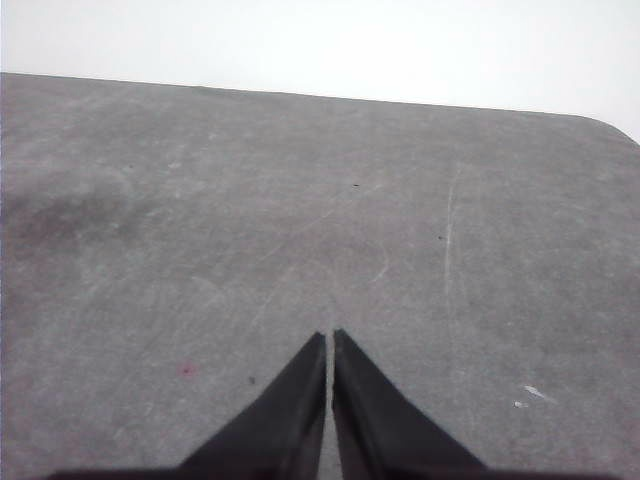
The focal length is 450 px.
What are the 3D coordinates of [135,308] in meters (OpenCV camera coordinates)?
(-0.123, 0.045, 0.290)

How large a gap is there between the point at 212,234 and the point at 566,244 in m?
0.298

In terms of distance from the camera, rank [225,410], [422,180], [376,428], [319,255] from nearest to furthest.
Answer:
[376,428] → [225,410] → [319,255] → [422,180]

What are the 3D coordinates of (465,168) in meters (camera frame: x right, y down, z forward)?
(0.153, -0.079, 0.507)

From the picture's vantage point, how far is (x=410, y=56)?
25.85 inches

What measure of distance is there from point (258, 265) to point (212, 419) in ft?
0.421

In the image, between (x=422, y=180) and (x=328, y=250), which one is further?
(x=422, y=180)

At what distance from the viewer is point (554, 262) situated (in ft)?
1.195

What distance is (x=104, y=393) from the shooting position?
0.777ft

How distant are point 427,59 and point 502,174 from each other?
0.251 metres

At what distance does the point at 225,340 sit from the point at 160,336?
39mm

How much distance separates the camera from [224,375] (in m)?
0.251

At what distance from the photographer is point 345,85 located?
68.4 centimetres

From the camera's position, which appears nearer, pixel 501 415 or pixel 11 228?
pixel 501 415

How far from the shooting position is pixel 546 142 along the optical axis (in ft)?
1.944

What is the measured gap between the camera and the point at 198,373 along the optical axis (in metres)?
0.251

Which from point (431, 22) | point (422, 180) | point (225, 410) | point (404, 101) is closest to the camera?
point (225, 410)

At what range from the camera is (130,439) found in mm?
217

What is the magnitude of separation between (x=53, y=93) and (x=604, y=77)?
0.780 m

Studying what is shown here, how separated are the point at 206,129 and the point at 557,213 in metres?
0.402

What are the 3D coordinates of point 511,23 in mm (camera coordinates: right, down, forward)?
(251, -296, 626)

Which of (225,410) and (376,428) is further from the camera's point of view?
(225,410)

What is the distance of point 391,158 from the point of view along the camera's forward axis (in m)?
0.518
